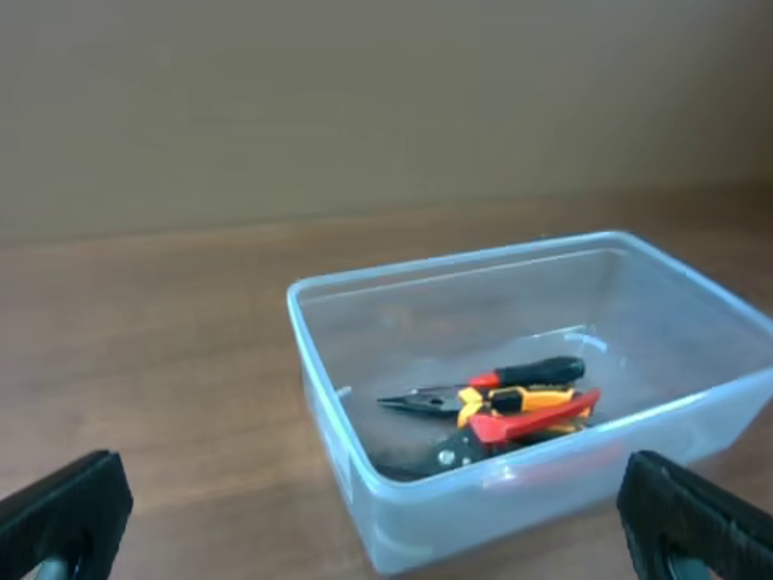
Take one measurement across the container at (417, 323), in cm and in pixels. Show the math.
True size ≈ 19.8 cm
Edges: (512, 246), (602, 497)
Apparent size = √((602 - 512)² + (497 - 246)²) = 267 px
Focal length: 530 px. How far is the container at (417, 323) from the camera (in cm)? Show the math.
Distance = focal length · true size / apparent size = 530 · 19.8 / 267 = 39.3 cm
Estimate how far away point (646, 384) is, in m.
0.44
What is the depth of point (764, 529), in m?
0.06
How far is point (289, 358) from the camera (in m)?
0.45
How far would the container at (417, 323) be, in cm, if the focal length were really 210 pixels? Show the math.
Distance = focal length · true size / apparent size = 210 · 19.8 / 267 = 15.6 cm
